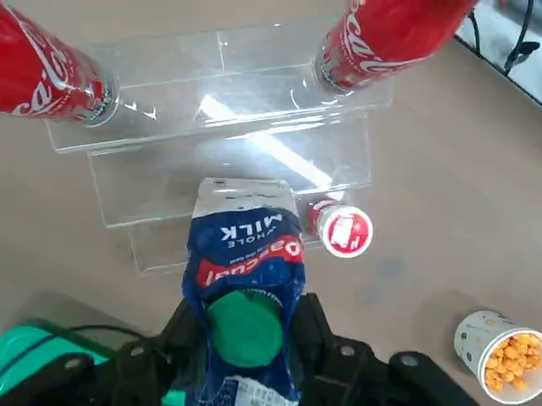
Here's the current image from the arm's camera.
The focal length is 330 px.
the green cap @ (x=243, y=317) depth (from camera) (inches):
5
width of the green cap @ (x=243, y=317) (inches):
1
